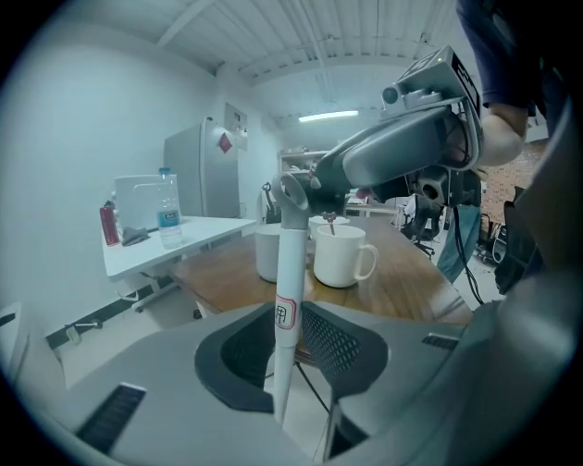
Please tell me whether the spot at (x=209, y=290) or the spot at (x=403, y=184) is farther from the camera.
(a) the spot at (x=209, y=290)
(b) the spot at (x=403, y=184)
(a)
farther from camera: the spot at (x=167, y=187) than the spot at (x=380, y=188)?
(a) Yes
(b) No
(a)
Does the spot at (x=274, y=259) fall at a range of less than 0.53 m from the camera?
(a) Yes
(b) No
(a)
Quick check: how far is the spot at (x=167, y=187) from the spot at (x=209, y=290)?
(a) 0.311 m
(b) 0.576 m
(a)
